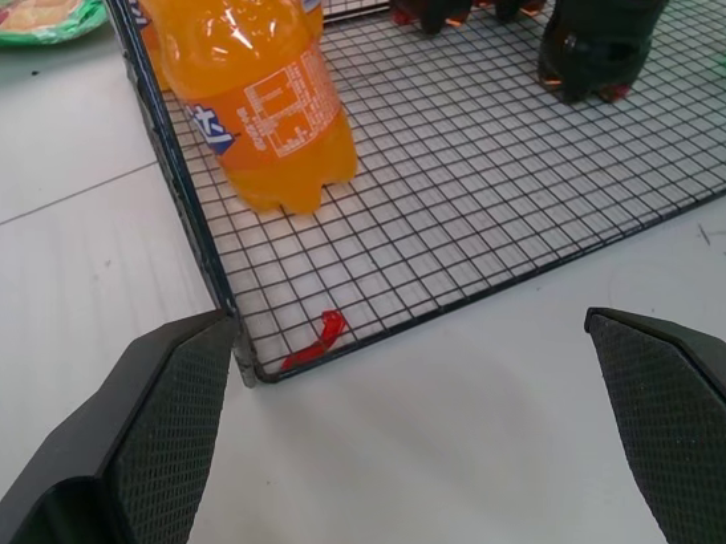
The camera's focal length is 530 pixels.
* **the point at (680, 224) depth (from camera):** 24.9 cm
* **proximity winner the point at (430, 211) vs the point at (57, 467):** the point at (57, 467)
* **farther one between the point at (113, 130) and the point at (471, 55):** the point at (471, 55)
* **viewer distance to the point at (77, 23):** 34.3 cm
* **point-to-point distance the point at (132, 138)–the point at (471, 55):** 22.3 cm
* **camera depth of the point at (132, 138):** 29.2 cm
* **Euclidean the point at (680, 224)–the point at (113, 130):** 30.2 cm
